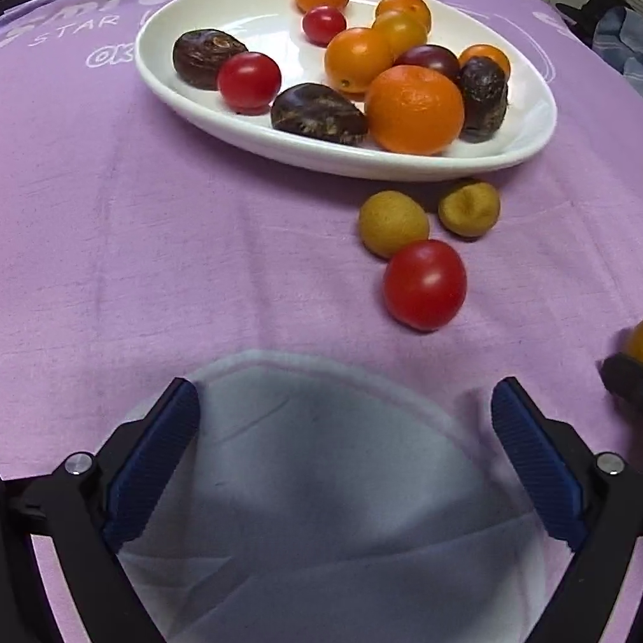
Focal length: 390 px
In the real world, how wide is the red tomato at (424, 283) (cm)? Maybe 2.9cm.
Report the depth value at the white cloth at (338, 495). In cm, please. Around 10.6cm.
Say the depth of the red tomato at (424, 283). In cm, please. 12.4cm.
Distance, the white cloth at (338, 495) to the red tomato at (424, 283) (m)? Straight line: 0.072m.
